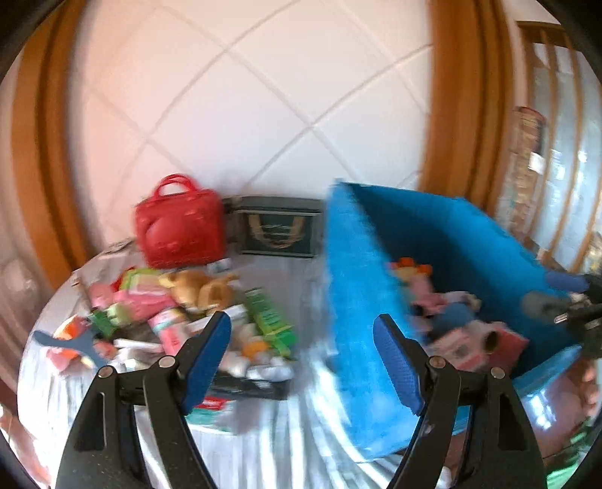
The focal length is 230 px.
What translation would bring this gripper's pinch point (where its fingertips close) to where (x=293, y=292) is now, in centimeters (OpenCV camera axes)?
(-1.6, 7.1, 50.3)

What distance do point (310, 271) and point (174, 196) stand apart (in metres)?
0.478

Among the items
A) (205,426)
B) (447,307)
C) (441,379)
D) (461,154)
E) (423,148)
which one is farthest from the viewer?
(423,148)

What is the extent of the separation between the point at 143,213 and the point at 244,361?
504 millimetres

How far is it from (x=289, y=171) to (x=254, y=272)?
1.222 ft

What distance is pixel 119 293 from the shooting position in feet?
1.485

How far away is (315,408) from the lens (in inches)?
13.88

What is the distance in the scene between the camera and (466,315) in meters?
0.376

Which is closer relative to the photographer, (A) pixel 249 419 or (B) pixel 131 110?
(A) pixel 249 419

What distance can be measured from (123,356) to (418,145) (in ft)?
3.721

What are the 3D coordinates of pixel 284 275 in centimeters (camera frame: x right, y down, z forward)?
(-4.6, 6.5, 69.7)

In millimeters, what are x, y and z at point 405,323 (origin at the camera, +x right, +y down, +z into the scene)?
(91, 60, 177)

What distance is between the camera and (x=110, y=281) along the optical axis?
0.597 m

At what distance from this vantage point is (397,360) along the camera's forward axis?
0.272ft

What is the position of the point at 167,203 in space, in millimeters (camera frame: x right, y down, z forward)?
(-388, -146, 590)

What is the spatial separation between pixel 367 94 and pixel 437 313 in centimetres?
72.6

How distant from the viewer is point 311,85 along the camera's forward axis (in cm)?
62.2

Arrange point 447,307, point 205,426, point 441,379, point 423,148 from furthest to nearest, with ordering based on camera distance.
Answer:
1. point 423,148
2. point 447,307
3. point 205,426
4. point 441,379

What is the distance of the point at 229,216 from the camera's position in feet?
2.457

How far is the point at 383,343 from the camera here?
0.329 ft

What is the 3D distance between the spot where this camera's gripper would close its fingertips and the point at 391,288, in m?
0.125

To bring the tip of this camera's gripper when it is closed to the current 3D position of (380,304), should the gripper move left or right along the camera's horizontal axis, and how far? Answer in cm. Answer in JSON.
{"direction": "right", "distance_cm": 8.3}

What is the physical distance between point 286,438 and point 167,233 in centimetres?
59.8

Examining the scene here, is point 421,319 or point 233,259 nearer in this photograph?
point 421,319

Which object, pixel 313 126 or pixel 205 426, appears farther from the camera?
pixel 313 126

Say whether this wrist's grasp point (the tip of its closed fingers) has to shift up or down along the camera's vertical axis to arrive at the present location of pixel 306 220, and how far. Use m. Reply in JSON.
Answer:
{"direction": "up", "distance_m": 0.135}

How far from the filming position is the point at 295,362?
1.445ft
